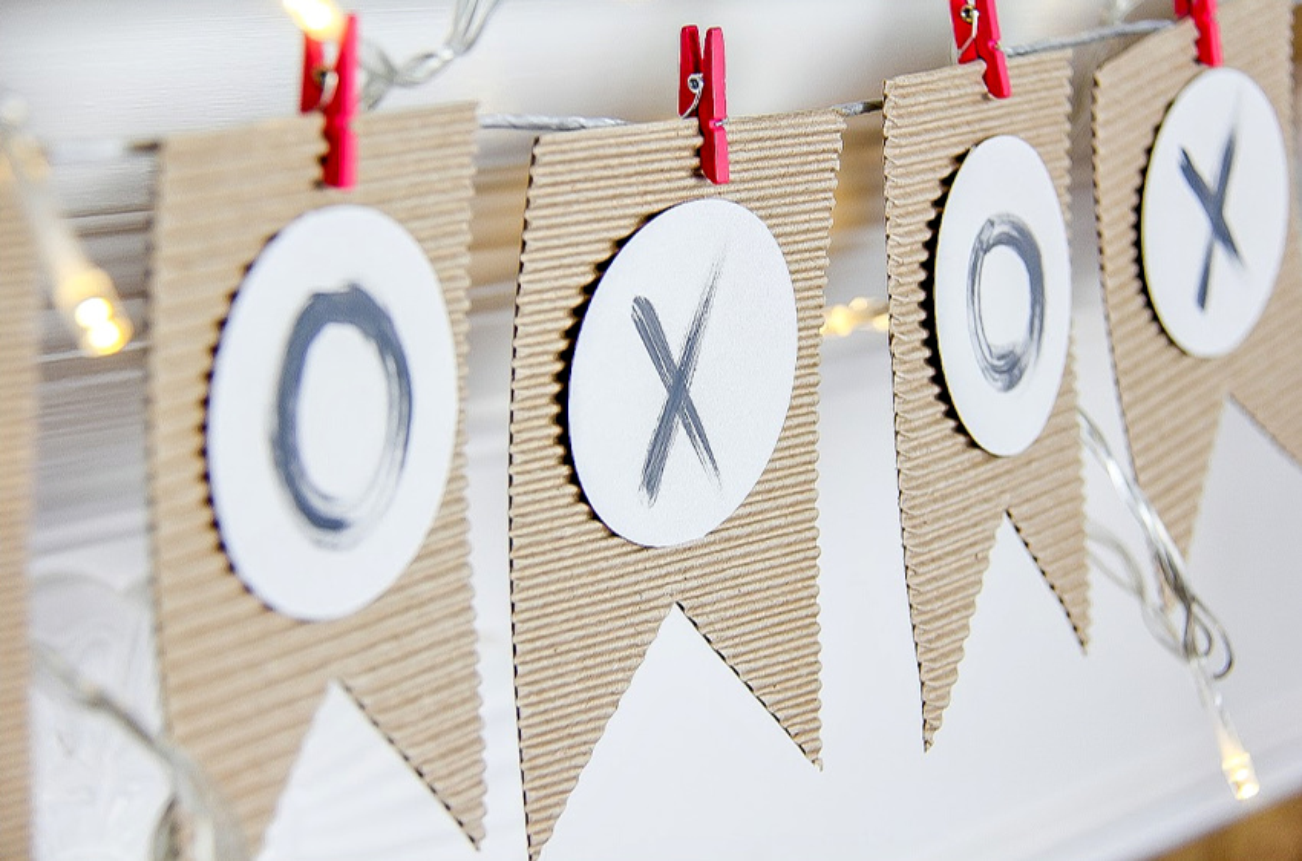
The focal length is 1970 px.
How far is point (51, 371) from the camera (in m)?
0.405
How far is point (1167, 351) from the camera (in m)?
0.513
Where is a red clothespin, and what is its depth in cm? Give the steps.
Location: (336, 104)
Endpoints: (340, 187), (348, 16)
Size in the image = √((348 − 340)² + (187 − 16)²) = 171 px
Real size ≈ 3.1 cm
Distance from the camera = focal length × real size / size in the image = 1970 × 3.1 / 171 = 35.7 cm
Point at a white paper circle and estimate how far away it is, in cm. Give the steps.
Location: (333, 414)
Endpoints: (308, 619), (354, 206)
Size in the image = √((354 − 308)² + (619 − 206)²) = 416 px
Real size ≈ 7.6 cm
Distance from the camera = focal length × real size / size in the image = 1970 × 7.6 / 416 = 36.0 cm
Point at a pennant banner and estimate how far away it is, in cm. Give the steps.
Location: (271, 468)
Endpoints: (259, 835), (308, 124)
Size in the image = √((308 − 259)² + (835 − 124)²) = 713 px
Real size ≈ 12.9 cm
Distance from the camera = focal length × real size / size in the image = 1970 × 12.9 / 713 = 35.6 cm
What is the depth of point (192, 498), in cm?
34.3
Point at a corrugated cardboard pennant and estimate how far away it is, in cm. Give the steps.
Location: (559, 529)
Endpoints: (535, 854), (688, 124)
Size in the image = √((688 − 535)² + (854 − 124)²) = 746 px
Real size ≈ 15.6 cm
Distance from the camera = focal length × real size / size in the image = 1970 × 15.6 / 746 = 41.2 cm
